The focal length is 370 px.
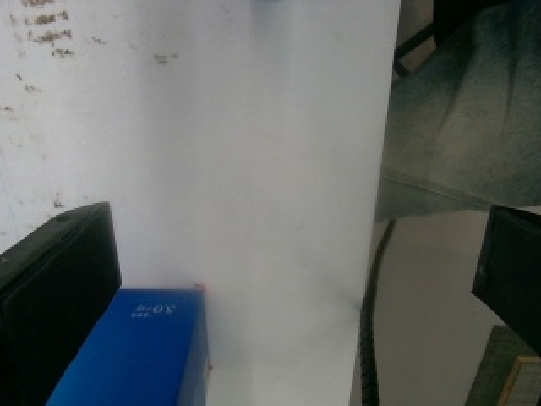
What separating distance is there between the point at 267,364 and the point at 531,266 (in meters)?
0.32

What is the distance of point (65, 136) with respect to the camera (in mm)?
269

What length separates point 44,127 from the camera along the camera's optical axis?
266 mm

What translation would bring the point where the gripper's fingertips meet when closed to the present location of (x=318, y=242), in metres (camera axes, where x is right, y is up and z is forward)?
(0.034, -0.026, 0.194)

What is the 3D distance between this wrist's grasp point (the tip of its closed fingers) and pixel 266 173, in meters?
0.17

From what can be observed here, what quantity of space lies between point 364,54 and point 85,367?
28.3 cm

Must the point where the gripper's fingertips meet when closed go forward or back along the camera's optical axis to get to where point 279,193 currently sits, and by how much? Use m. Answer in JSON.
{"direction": "forward", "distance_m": 0.177}

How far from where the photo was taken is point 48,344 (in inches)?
2.62

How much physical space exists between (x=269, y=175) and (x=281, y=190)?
0.02 m

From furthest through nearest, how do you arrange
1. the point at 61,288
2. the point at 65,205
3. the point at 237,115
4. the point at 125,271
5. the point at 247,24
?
the point at 125,271 > the point at 65,205 > the point at 237,115 > the point at 247,24 > the point at 61,288

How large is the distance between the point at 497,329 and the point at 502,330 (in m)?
0.02

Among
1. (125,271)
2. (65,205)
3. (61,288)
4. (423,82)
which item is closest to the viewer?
(61,288)

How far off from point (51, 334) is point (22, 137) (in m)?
0.26

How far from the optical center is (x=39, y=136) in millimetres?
268

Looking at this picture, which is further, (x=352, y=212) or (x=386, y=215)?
(x=386, y=215)

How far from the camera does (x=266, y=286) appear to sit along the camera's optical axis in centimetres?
32.2

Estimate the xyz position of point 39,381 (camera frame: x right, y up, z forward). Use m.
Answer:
(-0.042, -0.032, 0.064)

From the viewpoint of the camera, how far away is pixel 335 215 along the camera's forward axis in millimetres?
299

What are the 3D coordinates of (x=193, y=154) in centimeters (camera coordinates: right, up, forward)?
(-5.9, 3.7, 27.8)

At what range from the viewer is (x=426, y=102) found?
401 mm

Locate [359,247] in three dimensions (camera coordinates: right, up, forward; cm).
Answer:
(7.4, -3.8, 31.1)

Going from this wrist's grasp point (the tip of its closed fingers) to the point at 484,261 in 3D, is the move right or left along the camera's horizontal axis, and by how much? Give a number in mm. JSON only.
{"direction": "right", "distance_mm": 47}

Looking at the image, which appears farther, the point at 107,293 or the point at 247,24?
the point at 247,24

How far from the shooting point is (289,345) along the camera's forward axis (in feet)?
1.14

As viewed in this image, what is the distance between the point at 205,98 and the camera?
0.26 m

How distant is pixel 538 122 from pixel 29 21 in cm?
45.4

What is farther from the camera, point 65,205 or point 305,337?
point 305,337
